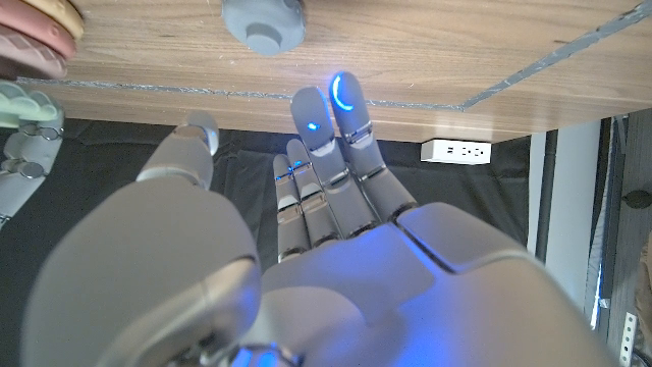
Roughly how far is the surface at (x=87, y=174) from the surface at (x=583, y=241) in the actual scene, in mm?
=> 2289 millimetres.
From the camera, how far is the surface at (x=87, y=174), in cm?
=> 61.1 centimetres.
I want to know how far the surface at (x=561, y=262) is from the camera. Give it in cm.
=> 133.1 centimetres.
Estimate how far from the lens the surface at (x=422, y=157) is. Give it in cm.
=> 60.1 centimetres.
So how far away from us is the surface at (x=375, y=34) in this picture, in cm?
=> 19.0 centimetres.
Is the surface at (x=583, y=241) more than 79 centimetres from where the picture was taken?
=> Yep.
